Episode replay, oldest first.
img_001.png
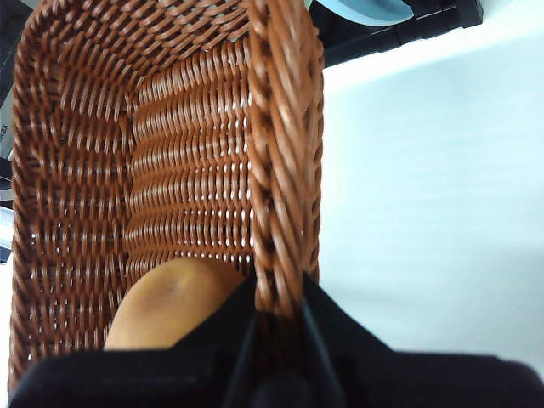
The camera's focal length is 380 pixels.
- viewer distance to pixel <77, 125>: 22.9 cm
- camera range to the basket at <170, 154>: 21.7 cm
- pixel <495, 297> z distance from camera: 24.8 cm
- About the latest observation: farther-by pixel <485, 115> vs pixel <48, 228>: 8.8 cm
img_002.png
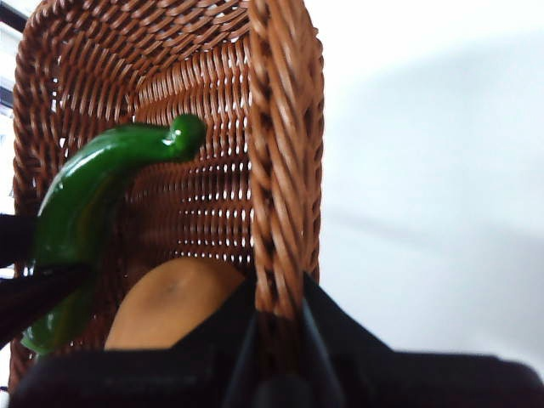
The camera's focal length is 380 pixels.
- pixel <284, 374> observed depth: 9.9 cm
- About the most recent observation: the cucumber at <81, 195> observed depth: 16.7 cm
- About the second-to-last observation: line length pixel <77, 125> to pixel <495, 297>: 28.1 cm
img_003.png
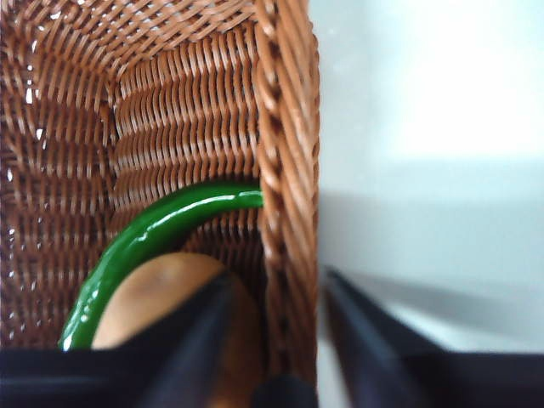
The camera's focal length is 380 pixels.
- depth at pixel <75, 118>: 21.3 cm
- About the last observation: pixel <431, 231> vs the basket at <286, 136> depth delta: 3.3 cm
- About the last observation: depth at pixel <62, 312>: 20.9 cm
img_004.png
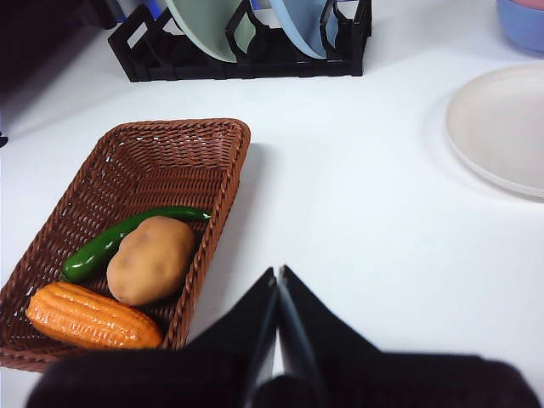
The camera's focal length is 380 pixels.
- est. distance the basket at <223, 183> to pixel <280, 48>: 32.9 cm
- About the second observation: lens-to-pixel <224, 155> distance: 19.2 cm
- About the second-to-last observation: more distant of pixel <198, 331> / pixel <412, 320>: pixel <412, 320>
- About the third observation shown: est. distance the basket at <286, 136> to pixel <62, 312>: 17.3 cm
